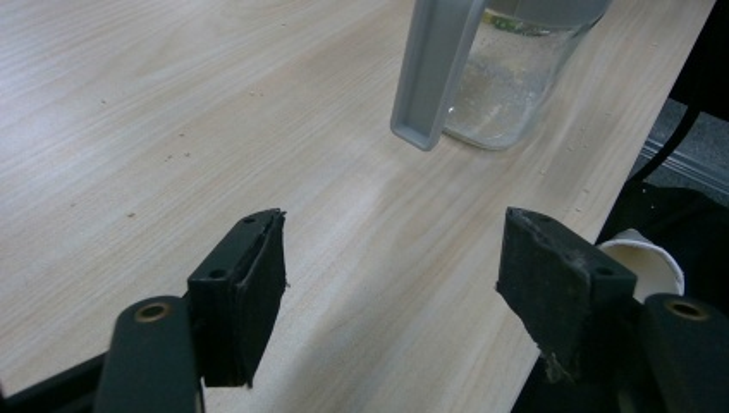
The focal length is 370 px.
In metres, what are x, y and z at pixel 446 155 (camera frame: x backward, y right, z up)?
(-0.189, 0.041, 0.026)

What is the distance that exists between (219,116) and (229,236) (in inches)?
5.12

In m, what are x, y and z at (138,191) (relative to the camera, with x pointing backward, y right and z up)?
(-0.164, -0.100, 0.007)

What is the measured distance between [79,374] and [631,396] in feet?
0.294

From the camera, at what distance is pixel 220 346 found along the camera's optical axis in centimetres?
6.8

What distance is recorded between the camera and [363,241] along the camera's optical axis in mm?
158

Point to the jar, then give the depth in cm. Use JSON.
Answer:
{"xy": [508, 78], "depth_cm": 15.8}

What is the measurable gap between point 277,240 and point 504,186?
0.127 m

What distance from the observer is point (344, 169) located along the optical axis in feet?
0.588

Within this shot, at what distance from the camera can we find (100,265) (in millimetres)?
144

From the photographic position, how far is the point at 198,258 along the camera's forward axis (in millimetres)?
148

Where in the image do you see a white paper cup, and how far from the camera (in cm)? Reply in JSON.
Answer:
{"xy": [643, 265], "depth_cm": 20.7}

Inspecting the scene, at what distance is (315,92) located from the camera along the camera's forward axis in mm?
209

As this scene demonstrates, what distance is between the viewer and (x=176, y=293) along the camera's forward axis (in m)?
0.140

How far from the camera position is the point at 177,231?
0.155 metres

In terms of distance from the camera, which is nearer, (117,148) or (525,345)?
(525,345)

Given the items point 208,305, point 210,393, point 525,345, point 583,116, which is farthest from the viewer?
point 583,116

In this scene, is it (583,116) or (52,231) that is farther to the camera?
(583,116)

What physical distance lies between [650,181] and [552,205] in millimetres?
1255
